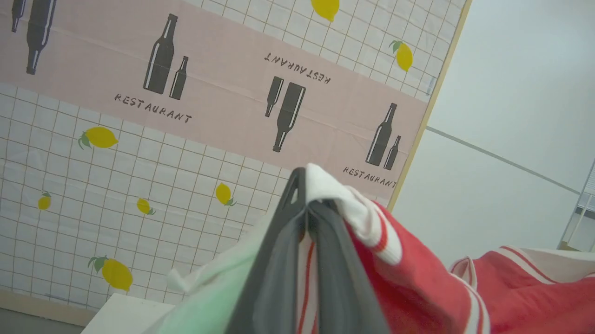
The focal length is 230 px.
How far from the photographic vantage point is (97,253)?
0.561 m

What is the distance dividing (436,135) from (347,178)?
1.539 ft

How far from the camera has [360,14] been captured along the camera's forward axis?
565 millimetres

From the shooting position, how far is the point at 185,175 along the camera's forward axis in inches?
22.17

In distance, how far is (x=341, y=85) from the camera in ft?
1.927

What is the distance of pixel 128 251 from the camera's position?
1.877 feet

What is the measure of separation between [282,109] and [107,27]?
1.406ft

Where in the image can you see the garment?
[419, 287]

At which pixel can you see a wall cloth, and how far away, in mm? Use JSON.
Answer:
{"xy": [186, 93], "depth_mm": 531}

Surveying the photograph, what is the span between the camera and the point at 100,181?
1.751ft

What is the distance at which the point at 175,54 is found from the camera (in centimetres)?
51.3

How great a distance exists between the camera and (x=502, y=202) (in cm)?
95.4

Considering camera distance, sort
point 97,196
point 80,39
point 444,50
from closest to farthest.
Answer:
1. point 80,39
2. point 97,196
3. point 444,50

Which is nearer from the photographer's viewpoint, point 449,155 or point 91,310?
point 91,310

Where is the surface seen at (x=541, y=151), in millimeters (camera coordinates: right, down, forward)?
(1089, -28, 946)

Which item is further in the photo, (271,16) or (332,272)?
(271,16)

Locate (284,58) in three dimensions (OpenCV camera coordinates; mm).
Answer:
(-29, -244, 553)

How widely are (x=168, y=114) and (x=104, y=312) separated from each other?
1.714ft

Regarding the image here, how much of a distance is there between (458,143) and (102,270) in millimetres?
1238

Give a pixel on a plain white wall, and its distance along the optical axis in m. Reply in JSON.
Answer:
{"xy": [511, 93], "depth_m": 0.877}
